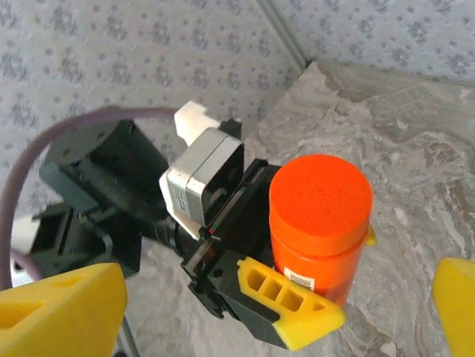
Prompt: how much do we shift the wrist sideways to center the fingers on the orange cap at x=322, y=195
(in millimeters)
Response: The horizontal offset in the image from the tool tip to the orange cap at x=322, y=195 is 21 mm right.

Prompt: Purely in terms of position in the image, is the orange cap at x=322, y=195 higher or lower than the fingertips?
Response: The orange cap at x=322, y=195 is higher in the image.

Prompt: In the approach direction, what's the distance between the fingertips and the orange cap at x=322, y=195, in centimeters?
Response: Only counting the approach direction, the orange cap at x=322, y=195 is forward of the fingertip plane by 6.8 cm.

